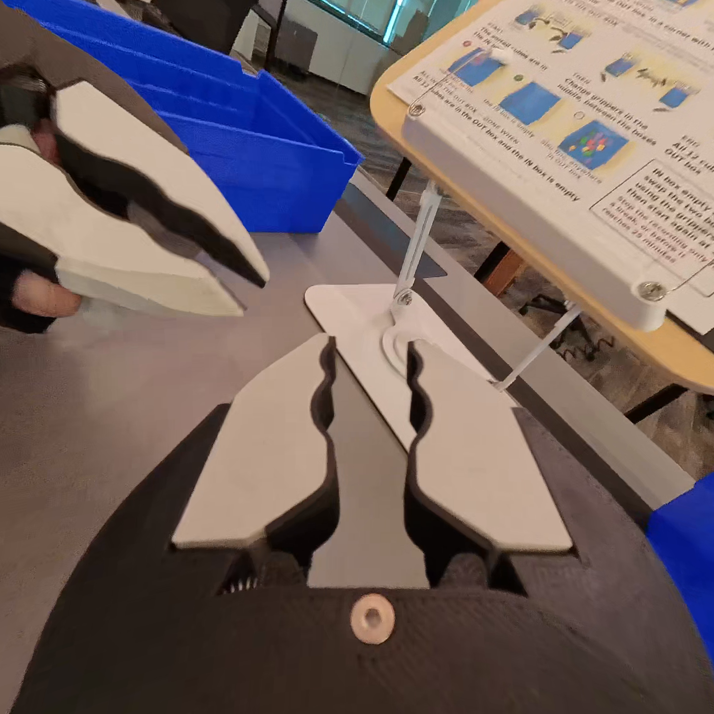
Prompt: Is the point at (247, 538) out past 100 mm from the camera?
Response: Nope.

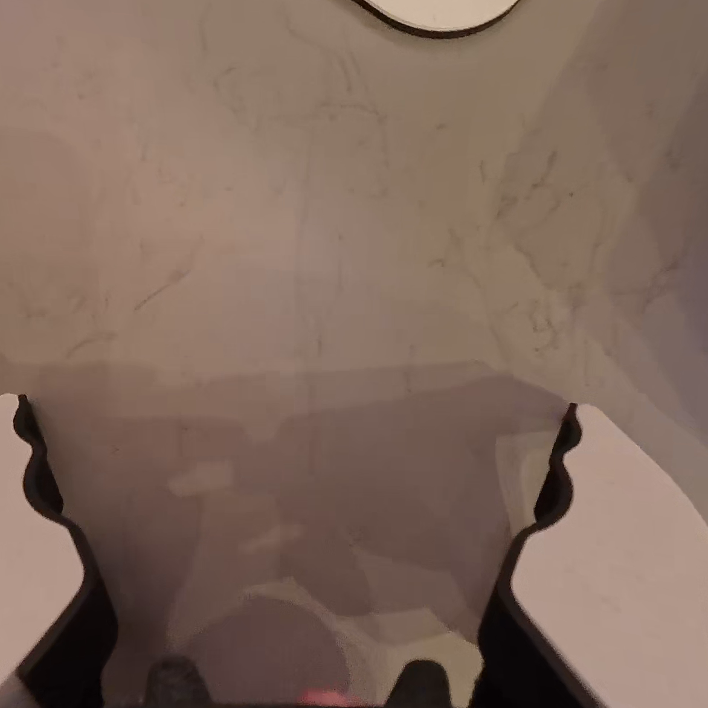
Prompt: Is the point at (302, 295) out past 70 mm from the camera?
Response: Yep.

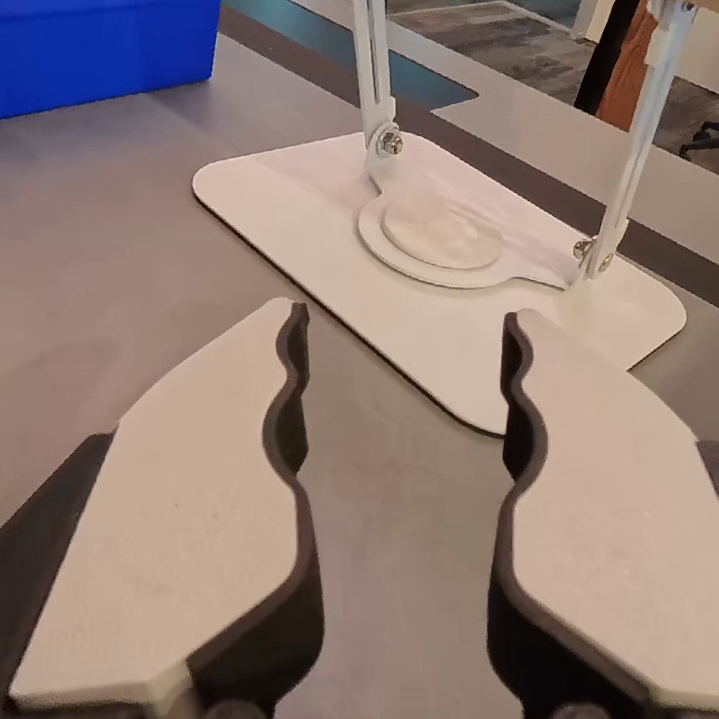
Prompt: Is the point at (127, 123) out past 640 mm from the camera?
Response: Nope.

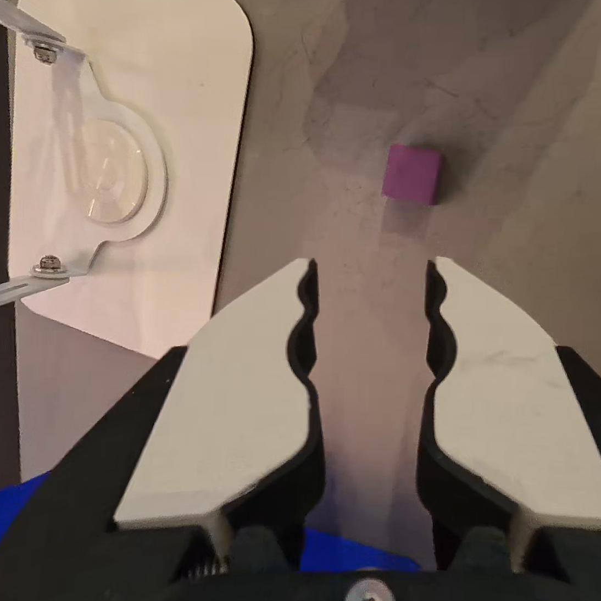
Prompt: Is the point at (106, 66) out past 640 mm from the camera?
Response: Nope.

